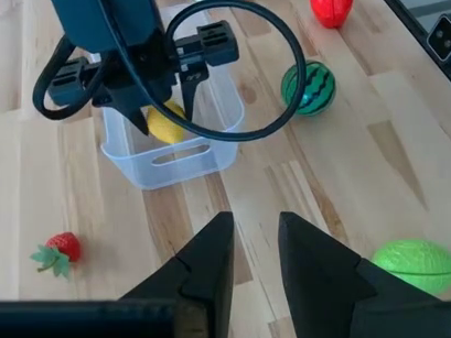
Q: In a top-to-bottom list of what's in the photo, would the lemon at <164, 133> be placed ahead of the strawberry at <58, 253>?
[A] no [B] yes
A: B
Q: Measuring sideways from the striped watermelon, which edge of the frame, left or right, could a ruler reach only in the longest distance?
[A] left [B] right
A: A
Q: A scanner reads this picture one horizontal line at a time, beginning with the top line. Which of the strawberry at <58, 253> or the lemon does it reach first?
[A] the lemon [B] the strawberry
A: A
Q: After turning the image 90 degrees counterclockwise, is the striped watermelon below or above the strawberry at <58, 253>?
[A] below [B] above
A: B
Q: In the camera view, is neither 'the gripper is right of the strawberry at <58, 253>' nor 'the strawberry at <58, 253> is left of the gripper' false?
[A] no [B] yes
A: B
